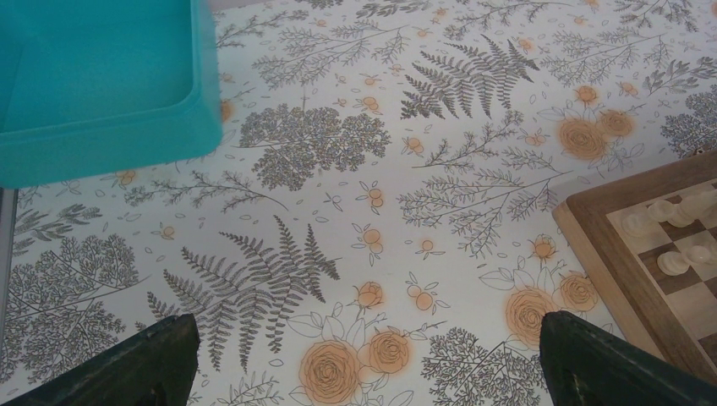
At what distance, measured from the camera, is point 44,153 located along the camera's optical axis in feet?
0.860

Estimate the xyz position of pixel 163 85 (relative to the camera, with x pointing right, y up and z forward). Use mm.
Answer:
(-183, 108, 338)

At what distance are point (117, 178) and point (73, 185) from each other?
0.034 meters

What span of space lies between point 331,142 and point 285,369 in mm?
180

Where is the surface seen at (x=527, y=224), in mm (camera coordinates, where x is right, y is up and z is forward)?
(132, -18, 287)

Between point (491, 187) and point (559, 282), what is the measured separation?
87 millimetres

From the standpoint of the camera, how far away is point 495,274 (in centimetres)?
26.9

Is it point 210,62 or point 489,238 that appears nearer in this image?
point 489,238

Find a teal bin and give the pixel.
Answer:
[84, 127]

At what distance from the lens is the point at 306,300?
0.844 ft

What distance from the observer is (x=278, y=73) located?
0.350m

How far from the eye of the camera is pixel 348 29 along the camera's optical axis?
0.379 meters

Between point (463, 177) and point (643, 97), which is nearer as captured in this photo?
point (463, 177)

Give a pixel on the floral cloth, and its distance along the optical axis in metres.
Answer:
[337, 211], 0.288 metres

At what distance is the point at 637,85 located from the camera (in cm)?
35.6

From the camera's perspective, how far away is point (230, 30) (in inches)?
14.76

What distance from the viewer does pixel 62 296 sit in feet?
0.834

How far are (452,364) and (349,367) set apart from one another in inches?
2.69

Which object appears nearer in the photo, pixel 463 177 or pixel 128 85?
pixel 463 177
